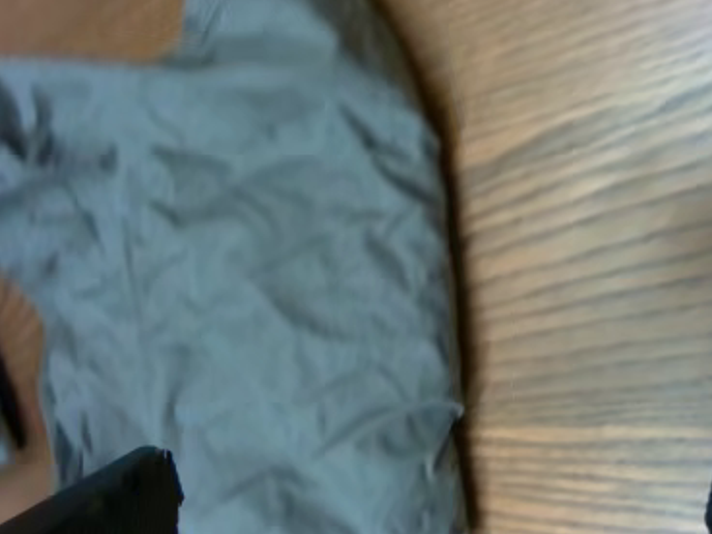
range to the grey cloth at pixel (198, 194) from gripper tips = 19.7 centimetres.
